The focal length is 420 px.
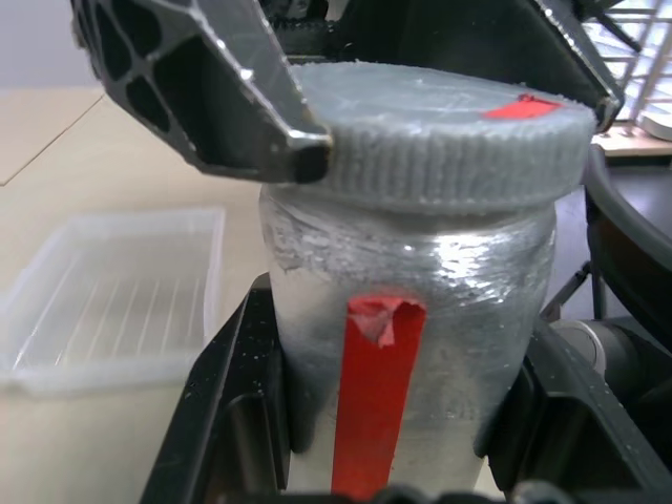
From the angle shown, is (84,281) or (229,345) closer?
(229,345)

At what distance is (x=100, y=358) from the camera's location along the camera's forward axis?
0.714 feet

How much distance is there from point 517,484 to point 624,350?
1.194 ft

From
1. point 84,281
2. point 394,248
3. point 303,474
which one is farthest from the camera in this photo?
point 84,281

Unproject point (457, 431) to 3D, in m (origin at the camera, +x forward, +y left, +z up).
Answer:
(0.063, -0.018, -0.027)

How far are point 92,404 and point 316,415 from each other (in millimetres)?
179

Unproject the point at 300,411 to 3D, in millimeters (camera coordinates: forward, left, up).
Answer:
(68, 6, -26)

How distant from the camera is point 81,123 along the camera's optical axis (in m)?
0.515

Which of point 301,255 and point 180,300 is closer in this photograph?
point 301,255

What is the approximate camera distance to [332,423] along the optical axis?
2.54 inches

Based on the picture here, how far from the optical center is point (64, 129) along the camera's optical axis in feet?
1.638

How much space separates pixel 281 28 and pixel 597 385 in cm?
9.2

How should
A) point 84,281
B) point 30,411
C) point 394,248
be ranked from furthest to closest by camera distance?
1. point 84,281
2. point 30,411
3. point 394,248

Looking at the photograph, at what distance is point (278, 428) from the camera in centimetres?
6.3

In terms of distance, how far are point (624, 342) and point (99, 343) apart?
405 millimetres

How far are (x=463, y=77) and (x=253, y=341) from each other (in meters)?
0.054

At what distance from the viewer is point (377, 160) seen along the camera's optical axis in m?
0.052

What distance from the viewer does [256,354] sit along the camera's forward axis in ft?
0.207

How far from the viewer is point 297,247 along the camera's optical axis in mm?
56

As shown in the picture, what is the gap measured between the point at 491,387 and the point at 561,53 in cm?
4.9

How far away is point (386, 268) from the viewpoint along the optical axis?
2.09 inches

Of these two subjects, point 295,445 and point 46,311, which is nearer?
point 295,445

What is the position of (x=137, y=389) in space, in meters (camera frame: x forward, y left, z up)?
(0.203, 0.099, -0.067)
